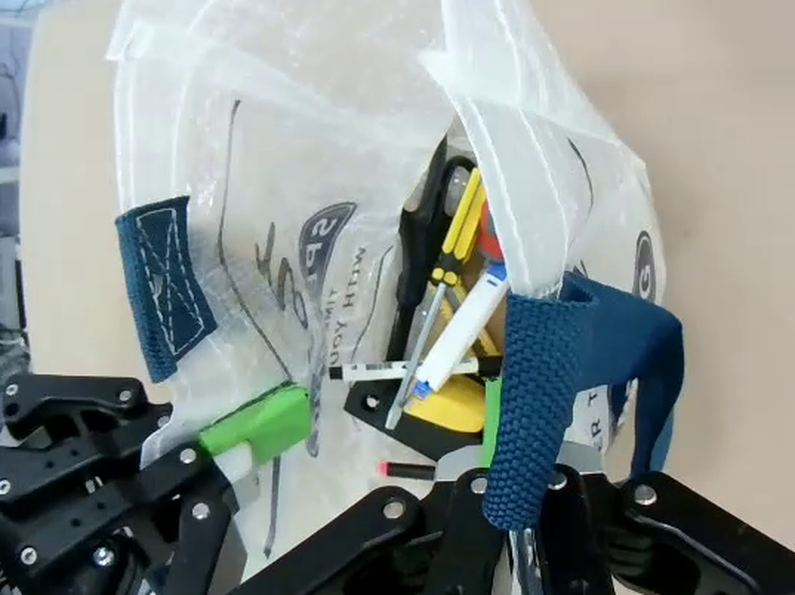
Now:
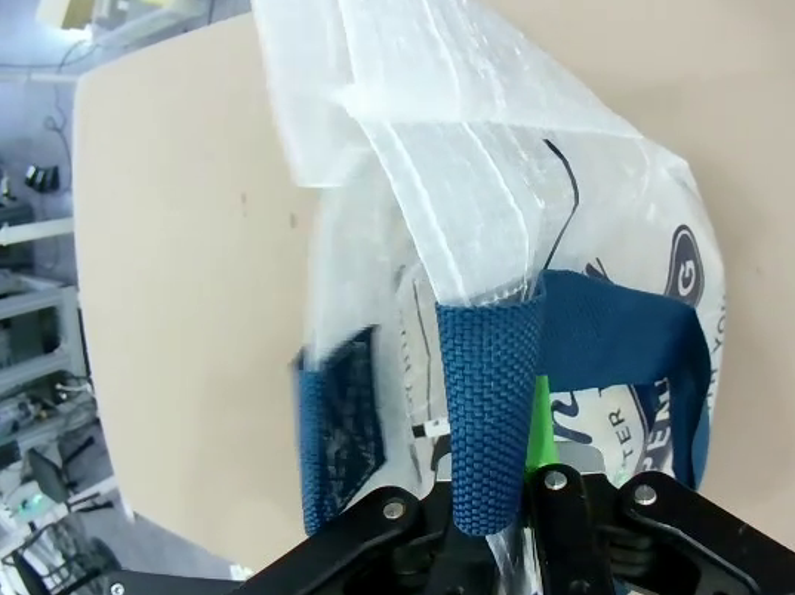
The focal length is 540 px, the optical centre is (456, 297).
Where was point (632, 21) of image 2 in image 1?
out of view
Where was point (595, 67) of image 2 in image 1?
[548, 35]
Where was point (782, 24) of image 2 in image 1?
[735, 10]
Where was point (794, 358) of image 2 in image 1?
[722, 330]
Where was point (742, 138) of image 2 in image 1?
[685, 114]
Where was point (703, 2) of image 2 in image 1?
out of view
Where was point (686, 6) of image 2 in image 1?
out of view
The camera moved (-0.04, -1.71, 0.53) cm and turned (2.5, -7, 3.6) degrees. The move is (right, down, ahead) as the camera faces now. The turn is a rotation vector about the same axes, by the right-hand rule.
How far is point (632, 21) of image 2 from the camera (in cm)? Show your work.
Match in image 1: out of view, so can't triangulate
Estimated depth ≈ 33.1 cm
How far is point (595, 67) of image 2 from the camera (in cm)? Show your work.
Match in image 1: (548, 35)
Lens distortion: too large to triangulate
Estimated depth ≈ 34.6 cm
